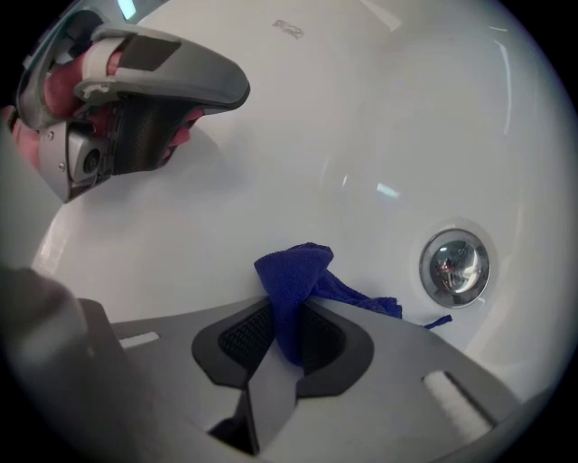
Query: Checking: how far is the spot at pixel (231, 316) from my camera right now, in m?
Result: 0.066 m.
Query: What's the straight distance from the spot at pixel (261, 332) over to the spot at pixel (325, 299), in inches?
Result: 2.0 in.
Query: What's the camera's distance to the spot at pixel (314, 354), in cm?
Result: 7.5 cm.
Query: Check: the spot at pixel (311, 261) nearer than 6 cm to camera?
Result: No.
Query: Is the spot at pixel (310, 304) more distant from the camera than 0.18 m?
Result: No.
